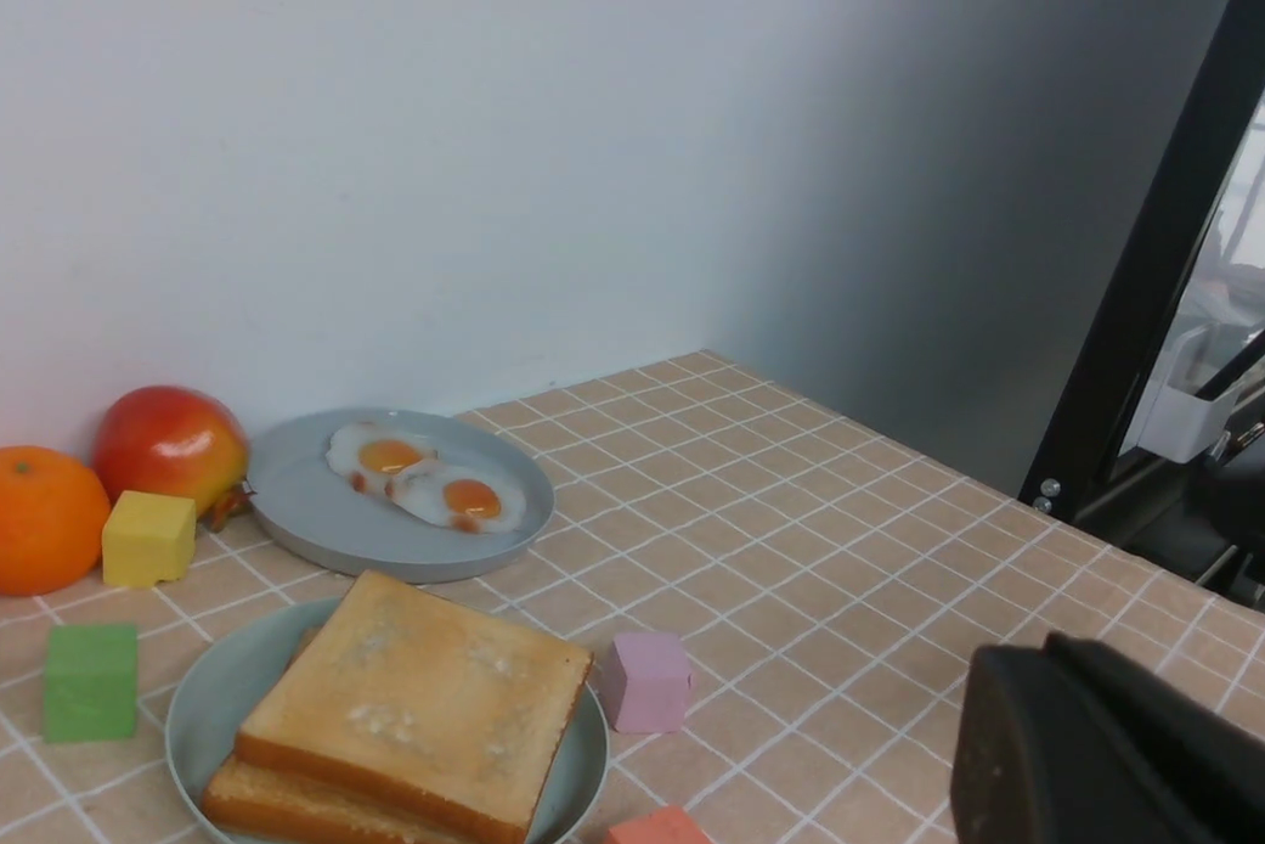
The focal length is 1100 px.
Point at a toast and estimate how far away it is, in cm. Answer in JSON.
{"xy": [416, 713], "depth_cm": 44.6}
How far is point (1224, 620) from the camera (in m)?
0.767
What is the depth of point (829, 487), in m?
0.855
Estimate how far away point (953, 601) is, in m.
0.725
